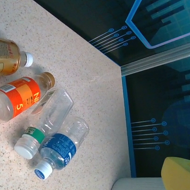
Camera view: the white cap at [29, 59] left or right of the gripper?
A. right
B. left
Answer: B.
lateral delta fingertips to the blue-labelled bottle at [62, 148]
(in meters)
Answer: 0.019 meters to the left
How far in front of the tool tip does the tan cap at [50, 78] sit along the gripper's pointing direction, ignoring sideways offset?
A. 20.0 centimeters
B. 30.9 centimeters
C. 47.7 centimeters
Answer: B.
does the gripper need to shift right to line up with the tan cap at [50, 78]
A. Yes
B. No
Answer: B.
